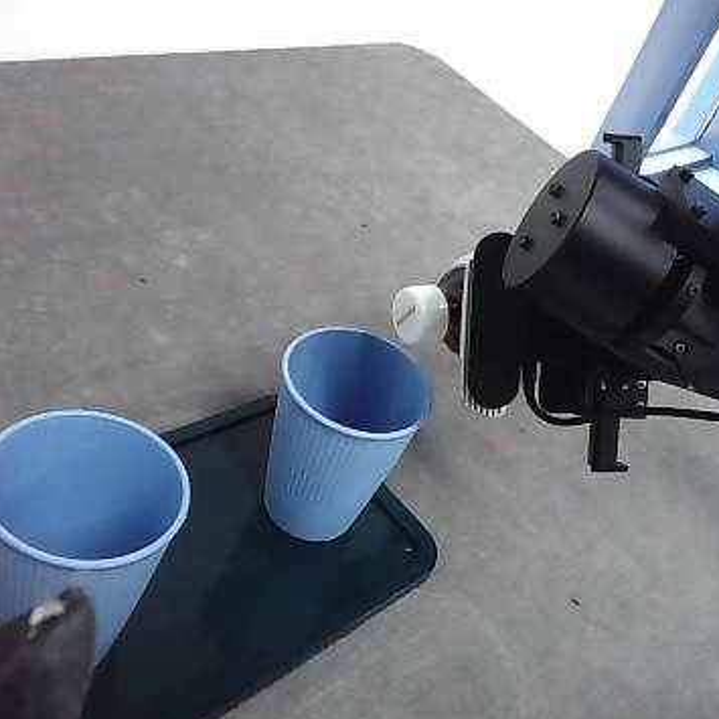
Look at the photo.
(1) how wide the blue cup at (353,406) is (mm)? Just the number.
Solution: 71
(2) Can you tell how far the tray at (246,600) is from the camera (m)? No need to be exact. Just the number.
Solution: 0.49
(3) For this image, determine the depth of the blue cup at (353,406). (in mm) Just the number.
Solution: 539
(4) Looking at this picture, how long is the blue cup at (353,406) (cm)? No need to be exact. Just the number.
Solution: 12
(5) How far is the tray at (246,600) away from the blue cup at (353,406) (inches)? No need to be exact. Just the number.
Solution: 5
